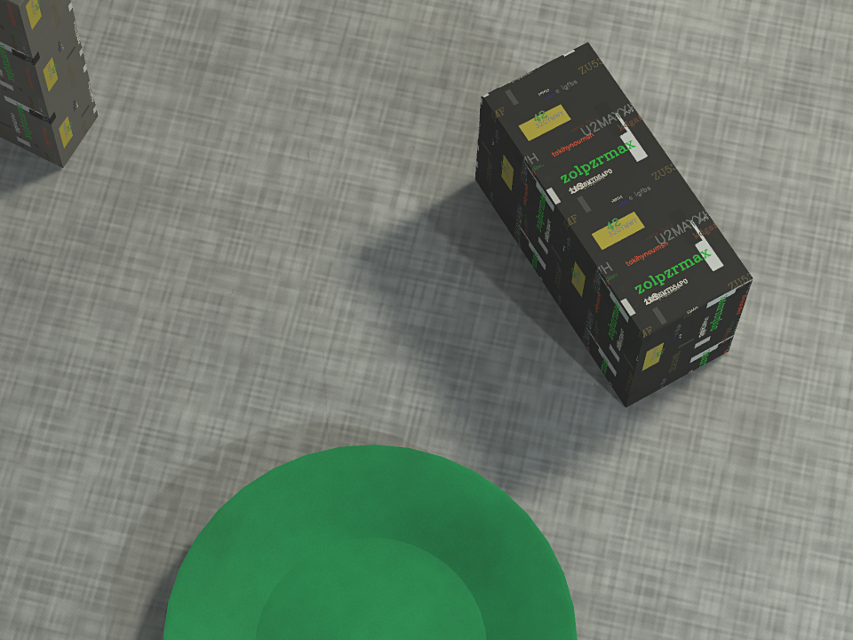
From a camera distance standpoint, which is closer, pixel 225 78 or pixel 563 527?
pixel 563 527

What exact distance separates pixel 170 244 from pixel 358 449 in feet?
0.542

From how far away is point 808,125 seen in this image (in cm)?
132.1

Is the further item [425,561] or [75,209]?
[75,209]

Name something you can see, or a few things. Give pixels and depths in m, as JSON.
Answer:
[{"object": "box", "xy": [609, 224], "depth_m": 1.189}]

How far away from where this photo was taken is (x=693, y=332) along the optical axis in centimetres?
120.2

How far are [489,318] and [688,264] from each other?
0.135 m

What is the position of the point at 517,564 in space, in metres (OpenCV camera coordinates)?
(0.046, 0.124, 1.201)

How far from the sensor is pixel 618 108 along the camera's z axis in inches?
47.88

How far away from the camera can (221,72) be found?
133.0 centimetres

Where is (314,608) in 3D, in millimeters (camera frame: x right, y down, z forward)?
(-57, 146, 1202)

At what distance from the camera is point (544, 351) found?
1.264m

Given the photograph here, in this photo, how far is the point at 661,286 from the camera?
3.858 ft

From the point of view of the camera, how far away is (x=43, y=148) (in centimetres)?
129.2

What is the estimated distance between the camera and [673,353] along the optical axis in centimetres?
121.5

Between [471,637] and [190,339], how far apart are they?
0.727 feet

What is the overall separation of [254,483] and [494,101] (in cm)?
23.0
